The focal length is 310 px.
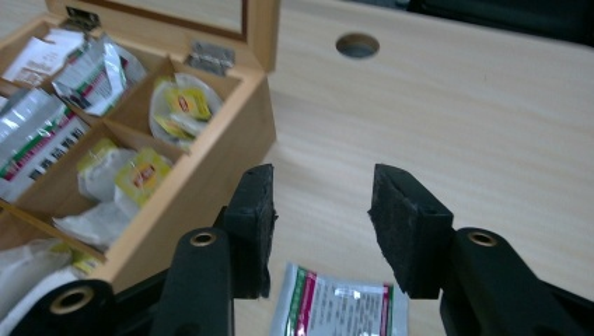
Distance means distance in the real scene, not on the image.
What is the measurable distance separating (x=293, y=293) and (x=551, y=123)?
0.27 meters

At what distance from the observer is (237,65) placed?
8.76 inches

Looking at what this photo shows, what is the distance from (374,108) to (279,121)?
0.09 m

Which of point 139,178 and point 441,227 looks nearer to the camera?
point 441,227

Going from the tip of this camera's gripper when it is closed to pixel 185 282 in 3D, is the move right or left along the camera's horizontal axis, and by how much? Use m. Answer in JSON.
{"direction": "left", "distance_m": 0.029}

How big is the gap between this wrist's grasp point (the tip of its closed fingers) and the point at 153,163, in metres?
0.12

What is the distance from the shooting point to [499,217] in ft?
0.73

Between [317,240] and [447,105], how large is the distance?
185 millimetres

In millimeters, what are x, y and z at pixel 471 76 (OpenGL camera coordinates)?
(181, 94, -312)

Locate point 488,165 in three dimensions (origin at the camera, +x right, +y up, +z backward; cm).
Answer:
(15.9, 0.1, -25.0)

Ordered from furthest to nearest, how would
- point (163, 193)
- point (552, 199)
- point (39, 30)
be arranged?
point (39, 30), point (552, 199), point (163, 193)

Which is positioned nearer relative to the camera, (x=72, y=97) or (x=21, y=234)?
(x=21, y=234)

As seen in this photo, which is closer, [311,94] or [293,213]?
[293,213]

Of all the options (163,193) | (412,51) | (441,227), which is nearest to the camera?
(441,227)

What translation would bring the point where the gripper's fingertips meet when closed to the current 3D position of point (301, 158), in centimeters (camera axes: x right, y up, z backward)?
(-0.4, 1.4, -15.2)

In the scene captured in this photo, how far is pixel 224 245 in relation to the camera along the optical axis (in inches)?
2.62

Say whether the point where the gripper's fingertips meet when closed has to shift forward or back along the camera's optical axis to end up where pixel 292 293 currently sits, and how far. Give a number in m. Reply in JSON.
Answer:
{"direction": "forward", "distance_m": 0.091}

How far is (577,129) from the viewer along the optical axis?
0.879 ft

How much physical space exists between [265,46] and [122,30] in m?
0.13

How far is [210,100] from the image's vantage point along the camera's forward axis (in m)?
0.23

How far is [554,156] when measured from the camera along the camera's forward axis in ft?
0.82

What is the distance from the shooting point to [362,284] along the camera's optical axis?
0.20m

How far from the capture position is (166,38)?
0.24m

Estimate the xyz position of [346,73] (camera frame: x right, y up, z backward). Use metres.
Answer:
(0.053, 0.100, -0.323)

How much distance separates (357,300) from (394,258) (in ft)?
0.43

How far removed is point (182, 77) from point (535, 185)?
28.4 centimetres

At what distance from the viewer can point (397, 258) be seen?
8.3 centimetres
